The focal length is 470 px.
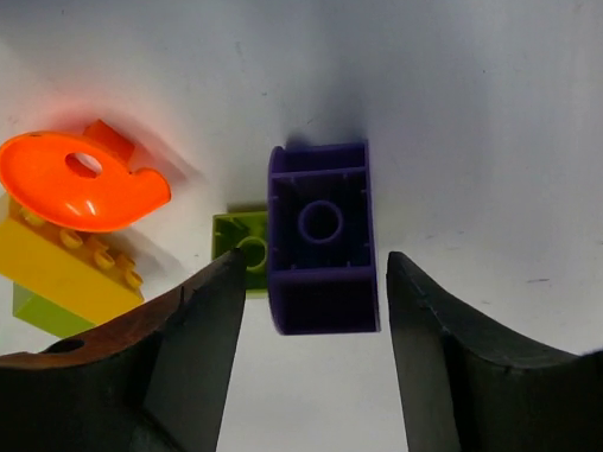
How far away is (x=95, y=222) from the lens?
17.6cm

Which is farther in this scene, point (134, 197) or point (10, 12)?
point (134, 197)

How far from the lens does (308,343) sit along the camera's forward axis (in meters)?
0.287

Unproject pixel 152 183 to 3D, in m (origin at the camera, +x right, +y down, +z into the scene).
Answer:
(-0.051, -0.015, 0.164)

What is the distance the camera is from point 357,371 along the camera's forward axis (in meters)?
0.315

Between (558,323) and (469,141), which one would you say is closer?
(469,141)

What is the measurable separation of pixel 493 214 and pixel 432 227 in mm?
25

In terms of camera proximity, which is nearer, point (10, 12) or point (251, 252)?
point (10, 12)

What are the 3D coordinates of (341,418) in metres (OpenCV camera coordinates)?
(0.033, 0.157, 0.388)

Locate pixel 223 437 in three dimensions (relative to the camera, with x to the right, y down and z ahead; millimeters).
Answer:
(-71, 195, 446)

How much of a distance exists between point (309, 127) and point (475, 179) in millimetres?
66

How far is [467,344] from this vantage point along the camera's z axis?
0.073m

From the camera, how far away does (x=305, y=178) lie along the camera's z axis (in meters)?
0.144

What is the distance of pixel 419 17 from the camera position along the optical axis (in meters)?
0.125

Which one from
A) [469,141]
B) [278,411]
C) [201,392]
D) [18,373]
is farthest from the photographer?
[278,411]

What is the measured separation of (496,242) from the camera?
20.0 cm

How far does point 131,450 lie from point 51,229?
0.453ft

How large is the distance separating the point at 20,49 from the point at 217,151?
2.63 inches

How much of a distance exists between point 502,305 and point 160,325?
202 mm

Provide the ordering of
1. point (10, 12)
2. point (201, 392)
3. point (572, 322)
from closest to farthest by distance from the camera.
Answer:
1. point (201, 392)
2. point (10, 12)
3. point (572, 322)

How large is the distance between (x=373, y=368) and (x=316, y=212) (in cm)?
19.4

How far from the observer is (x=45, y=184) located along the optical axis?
0.168m

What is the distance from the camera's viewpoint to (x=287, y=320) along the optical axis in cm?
14.6
